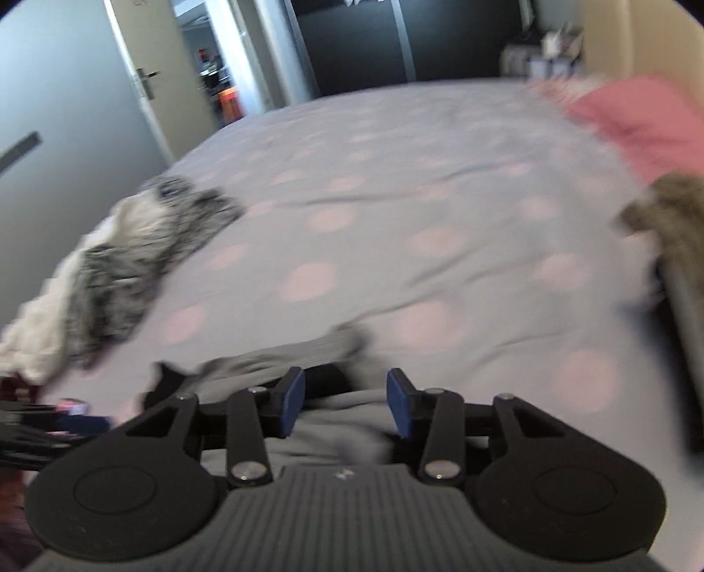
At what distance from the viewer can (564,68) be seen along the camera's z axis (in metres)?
1.08

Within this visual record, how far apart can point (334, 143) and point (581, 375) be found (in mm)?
783

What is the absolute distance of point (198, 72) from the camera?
2085mm

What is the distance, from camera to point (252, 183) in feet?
2.43

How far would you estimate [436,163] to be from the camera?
1.985 ft

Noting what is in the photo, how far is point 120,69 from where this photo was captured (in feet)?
4.42

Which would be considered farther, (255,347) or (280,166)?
(280,166)

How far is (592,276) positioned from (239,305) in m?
0.46

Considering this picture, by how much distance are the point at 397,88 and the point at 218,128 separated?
6.404 ft

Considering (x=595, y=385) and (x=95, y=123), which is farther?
(x=95, y=123)

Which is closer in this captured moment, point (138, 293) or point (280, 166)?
point (138, 293)

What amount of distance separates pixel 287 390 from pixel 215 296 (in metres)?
0.39

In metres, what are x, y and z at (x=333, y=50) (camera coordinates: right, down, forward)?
(-0.103, -1.787, 1.902)

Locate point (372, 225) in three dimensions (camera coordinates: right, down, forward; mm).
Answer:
(38, -108, 489)

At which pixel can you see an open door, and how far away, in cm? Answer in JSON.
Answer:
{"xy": [145, 75], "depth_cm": 151.0}

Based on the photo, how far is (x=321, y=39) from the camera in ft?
6.06

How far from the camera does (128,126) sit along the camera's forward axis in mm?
1550

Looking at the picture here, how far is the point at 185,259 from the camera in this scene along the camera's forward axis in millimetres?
546
